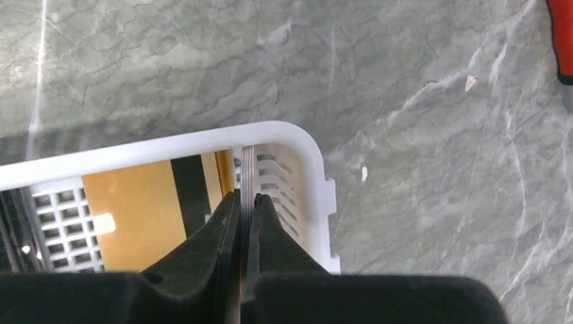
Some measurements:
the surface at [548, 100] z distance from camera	24.0 centimeters.
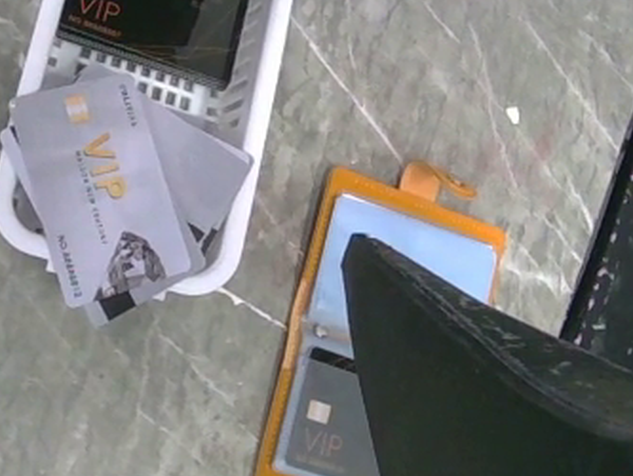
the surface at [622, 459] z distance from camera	6.9 centimeters.
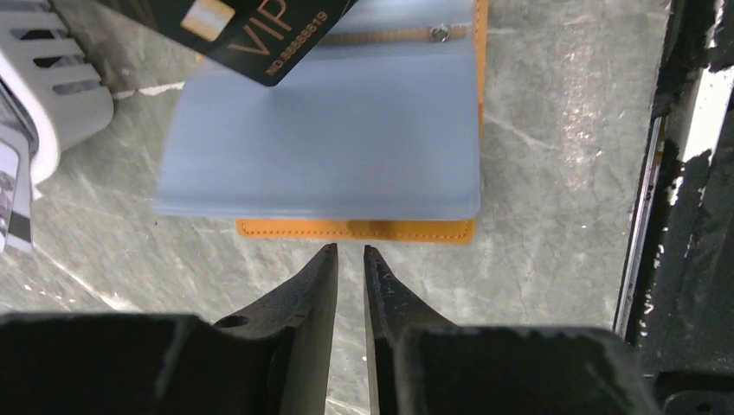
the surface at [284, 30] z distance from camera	9.4 centimeters.
